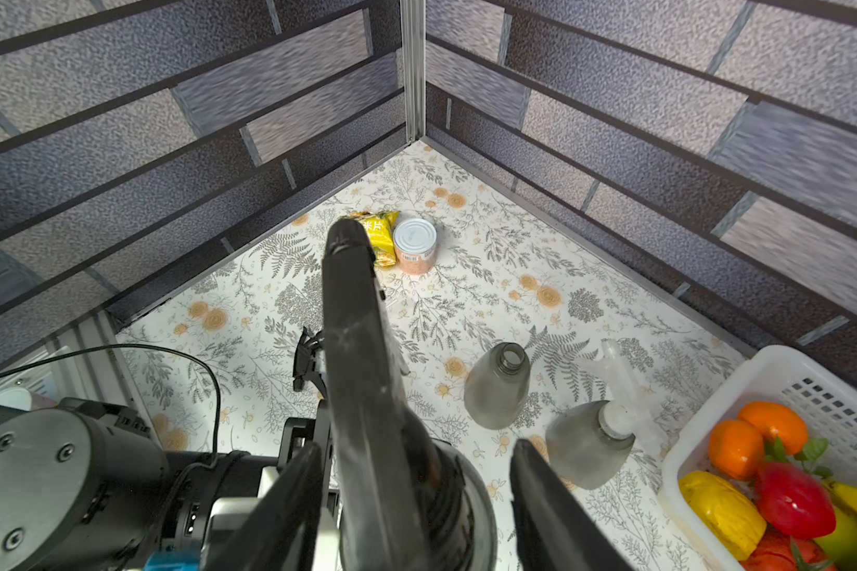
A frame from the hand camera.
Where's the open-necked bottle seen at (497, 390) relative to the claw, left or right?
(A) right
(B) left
A
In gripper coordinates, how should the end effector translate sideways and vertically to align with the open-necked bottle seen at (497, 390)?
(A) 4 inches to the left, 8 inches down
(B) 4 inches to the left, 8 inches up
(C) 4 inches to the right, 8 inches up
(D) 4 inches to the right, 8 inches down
D
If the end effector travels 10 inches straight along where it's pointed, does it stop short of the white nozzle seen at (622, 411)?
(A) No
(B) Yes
A
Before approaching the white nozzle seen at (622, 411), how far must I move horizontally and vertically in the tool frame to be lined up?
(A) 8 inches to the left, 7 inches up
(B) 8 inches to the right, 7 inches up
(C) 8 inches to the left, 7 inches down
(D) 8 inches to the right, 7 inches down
D
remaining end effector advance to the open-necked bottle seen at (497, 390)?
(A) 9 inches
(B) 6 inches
A
